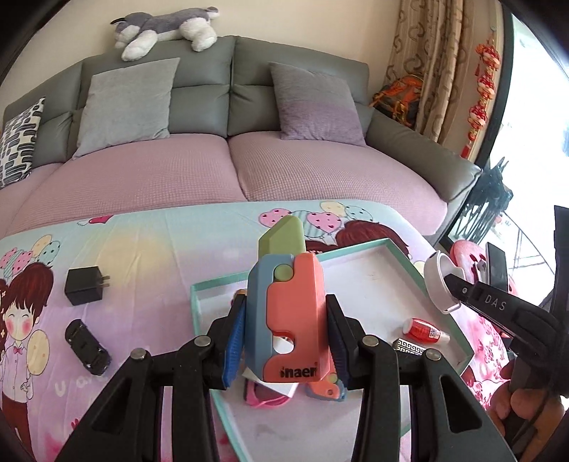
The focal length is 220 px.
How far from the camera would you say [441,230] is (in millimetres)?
846

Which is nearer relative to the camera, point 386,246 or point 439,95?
point 386,246

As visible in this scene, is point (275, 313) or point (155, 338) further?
point (155, 338)

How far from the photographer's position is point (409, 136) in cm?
85.7

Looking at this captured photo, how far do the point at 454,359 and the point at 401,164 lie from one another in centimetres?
84.3

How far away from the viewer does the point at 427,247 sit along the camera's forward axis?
14.65 inches

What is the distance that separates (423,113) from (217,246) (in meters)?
1.35

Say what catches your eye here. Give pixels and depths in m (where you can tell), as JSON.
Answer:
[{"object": "red bottle", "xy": [423, 328], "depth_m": 0.216}, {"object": "plush husky", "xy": [165, 28]}, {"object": "toy knife", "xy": [290, 313], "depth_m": 0.100}, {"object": "tray", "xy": [367, 284], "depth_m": 0.283}, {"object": "black toy car", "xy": [87, 343]}, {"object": "cartoon blanket", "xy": [160, 256], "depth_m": 0.266}]

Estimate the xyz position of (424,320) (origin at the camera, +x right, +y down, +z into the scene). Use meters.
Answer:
(0.199, 0.106, 0.248)

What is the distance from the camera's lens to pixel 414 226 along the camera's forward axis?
66.5 centimetres

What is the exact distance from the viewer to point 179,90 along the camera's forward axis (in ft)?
2.17

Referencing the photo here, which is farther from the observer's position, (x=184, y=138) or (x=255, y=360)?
(x=184, y=138)

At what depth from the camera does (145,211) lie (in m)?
0.33

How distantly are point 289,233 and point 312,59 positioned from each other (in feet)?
3.70

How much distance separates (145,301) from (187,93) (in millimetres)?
863

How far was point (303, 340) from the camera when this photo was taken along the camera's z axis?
93 millimetres

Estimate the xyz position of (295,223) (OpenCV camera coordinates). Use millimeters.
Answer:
(8, -14, 139)

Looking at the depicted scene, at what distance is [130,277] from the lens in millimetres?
232
